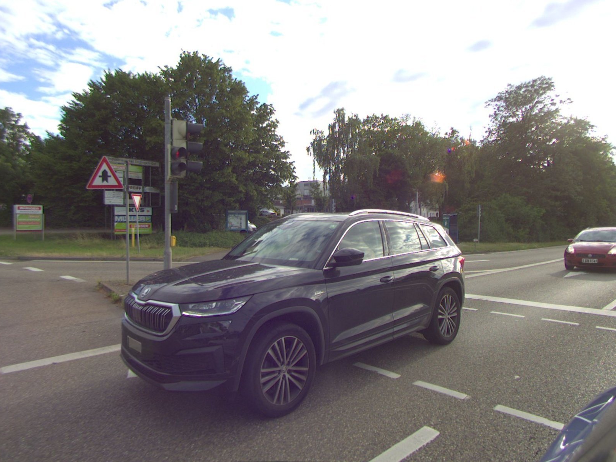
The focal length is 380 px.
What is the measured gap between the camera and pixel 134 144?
24.8m

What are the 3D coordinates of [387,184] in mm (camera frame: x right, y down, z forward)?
(9480, -5380, 46644)

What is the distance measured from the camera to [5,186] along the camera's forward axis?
107 feet

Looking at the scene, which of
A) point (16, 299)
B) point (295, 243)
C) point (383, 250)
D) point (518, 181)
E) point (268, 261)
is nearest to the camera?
point (268, 261)

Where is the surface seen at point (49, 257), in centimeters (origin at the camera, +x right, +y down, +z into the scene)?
(-1056, 104, 1491)

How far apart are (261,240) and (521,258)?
16.5 meters

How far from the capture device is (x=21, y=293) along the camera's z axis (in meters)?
8.00

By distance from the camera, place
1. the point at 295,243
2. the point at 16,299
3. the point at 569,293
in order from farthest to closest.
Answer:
the point at 569,293, the point at 16,299, the point at 295,243

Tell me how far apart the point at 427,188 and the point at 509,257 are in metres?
37.5

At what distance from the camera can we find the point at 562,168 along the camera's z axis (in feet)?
133

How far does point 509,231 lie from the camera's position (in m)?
35.4

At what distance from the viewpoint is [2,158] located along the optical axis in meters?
31.7

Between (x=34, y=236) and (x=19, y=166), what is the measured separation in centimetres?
1301

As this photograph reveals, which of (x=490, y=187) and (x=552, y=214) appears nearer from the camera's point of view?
(x=552, y=214)

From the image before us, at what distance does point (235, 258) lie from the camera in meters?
3.84

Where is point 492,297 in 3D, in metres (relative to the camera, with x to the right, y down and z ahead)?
(3.74, 1.30, 8.08)

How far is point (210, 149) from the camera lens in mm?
25683

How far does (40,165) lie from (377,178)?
35.3 m

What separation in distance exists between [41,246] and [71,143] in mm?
8481

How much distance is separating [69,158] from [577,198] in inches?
2030

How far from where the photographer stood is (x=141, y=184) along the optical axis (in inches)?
993

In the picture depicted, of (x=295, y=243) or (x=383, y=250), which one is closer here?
(x=383, y=250)

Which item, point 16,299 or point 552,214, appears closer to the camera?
point 16,299
